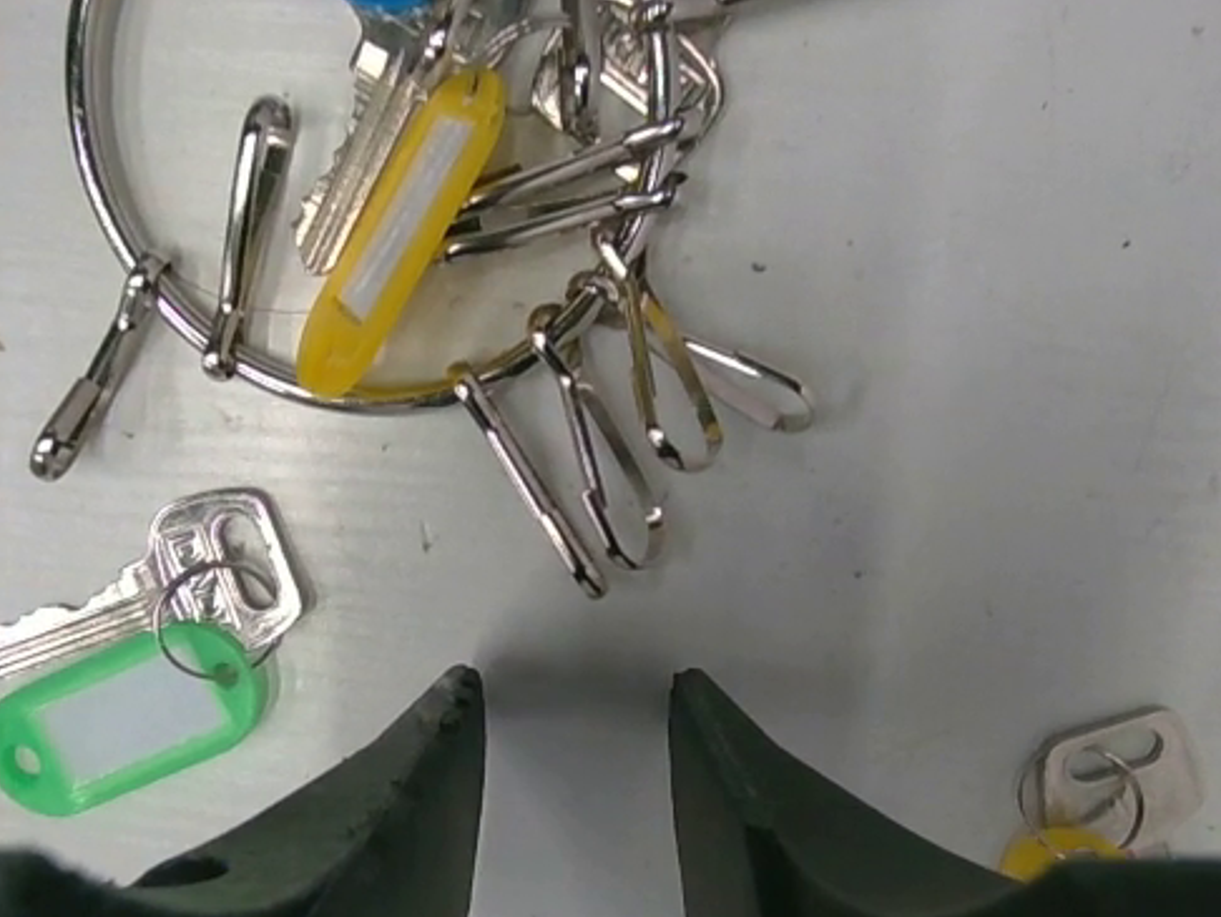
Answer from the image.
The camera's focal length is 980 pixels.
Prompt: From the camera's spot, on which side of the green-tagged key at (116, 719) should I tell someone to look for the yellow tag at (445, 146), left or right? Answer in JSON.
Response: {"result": "right"}

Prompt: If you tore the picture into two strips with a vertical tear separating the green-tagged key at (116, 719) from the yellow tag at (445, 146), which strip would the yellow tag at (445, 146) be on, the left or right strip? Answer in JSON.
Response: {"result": "right"}

